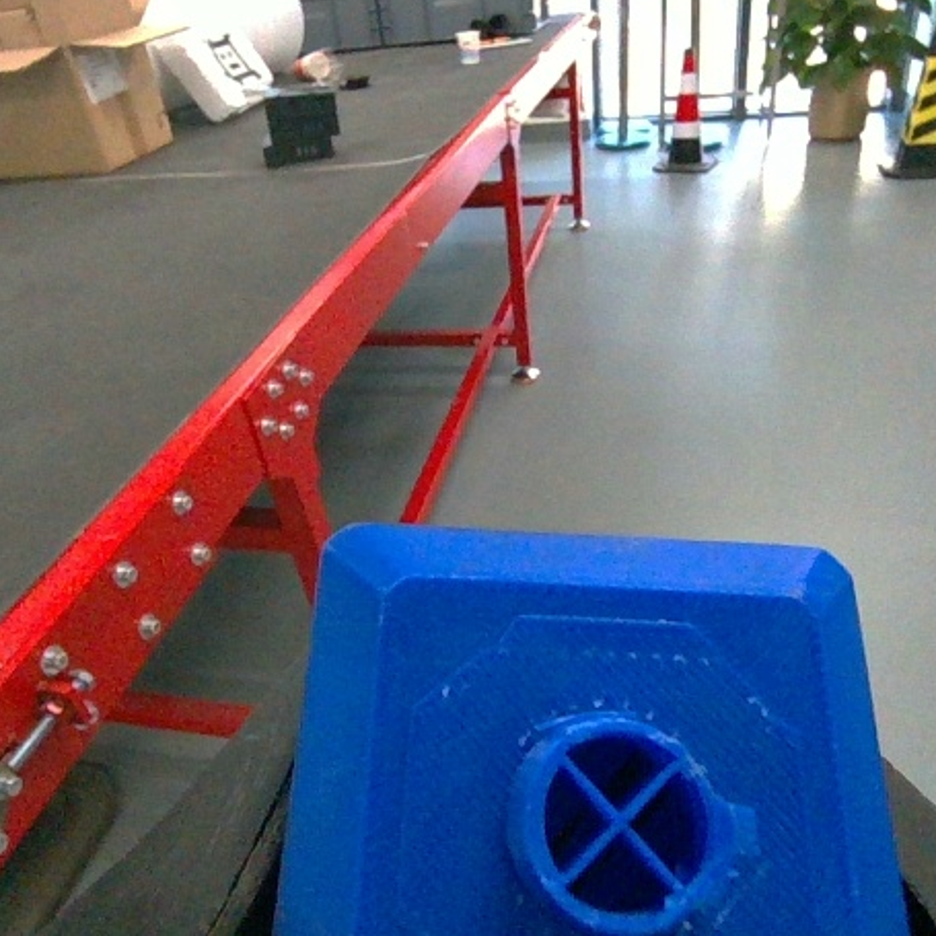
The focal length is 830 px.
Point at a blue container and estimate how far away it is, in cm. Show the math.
Location: (570, 735)
Edge pixels: (303, 731), (875, 731)
Span in pixels = 875 - 303 = 572 px
Physical span ≈ 4.5 cm
Distance from the camera = focal length * physical span / span in pixels = 830 * 4.5 / 572 = 6.5 cm
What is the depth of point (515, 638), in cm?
6.5
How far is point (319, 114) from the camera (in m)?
1.582
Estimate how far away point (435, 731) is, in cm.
6.2
